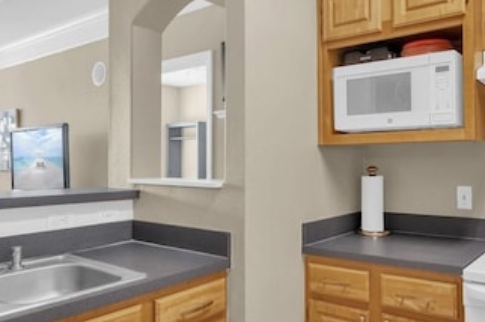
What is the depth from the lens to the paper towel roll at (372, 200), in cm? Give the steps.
Edge pixels: (372, 175), (372, 233)
Physical span parallel to the image plane ≈ 29.7 cm
Span in pixels = 233 - 175 = 58 px
Focal length ≈ 460 px
Depth = focal length × physical span / span in pixels = 460 × 29.7 / 58 = 235.6 cm
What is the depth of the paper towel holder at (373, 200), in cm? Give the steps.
Edge pixels: (371, 165), (373, 236)
Physical span parallel to the image plane ≈ 36.4 cm
Span in pixels = √((373 - 371)² + (236 - 165)²) = 71 px
Depth = focal length × physical span / span in pixels = 460 × 36.4 / 71 = 235.8 cm
